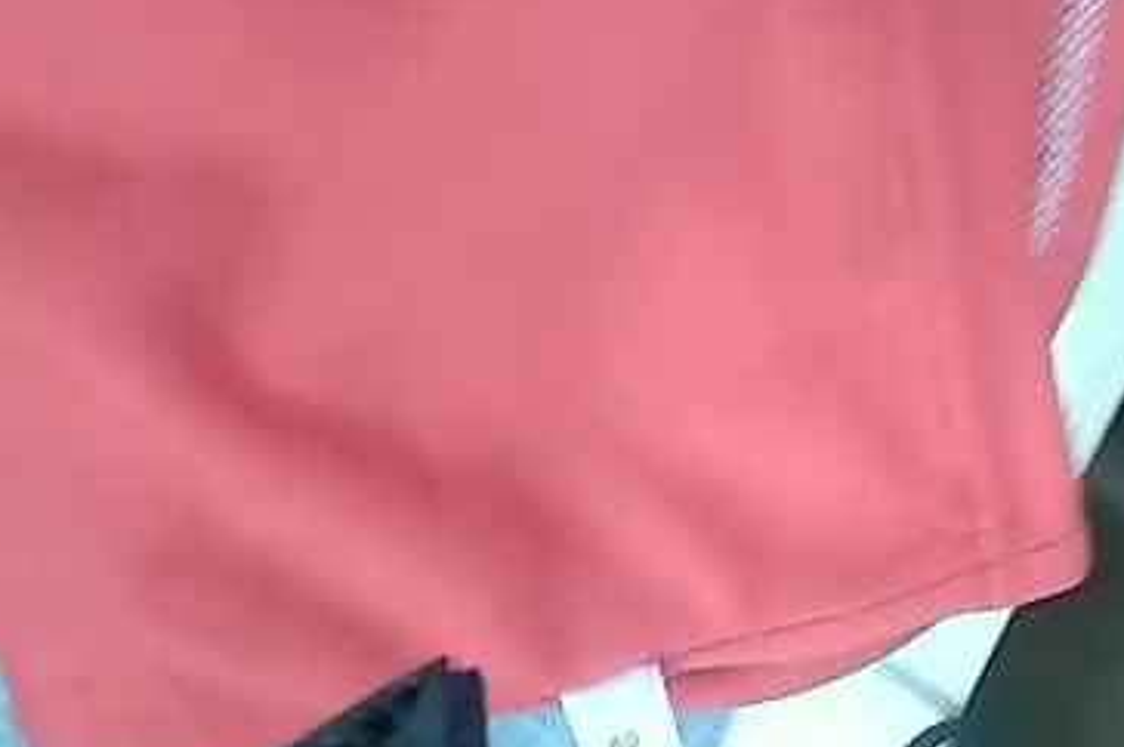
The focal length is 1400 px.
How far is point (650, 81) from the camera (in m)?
0.205
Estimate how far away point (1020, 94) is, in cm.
21.0
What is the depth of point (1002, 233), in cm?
21.5
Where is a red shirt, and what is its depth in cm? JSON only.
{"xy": [436, 189], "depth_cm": 21.0}
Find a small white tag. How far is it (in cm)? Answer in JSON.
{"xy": [619, 720], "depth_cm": 23.6}
